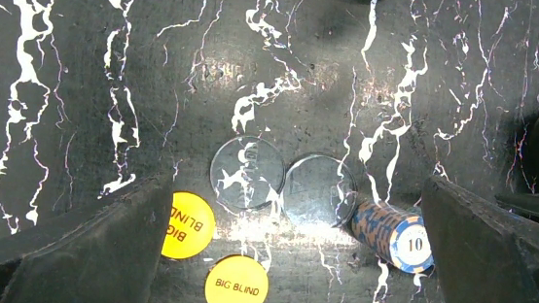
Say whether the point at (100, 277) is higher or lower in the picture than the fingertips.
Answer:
lower
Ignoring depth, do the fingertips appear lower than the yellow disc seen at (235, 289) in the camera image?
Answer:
no
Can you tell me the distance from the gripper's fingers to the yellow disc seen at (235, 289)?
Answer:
205mm
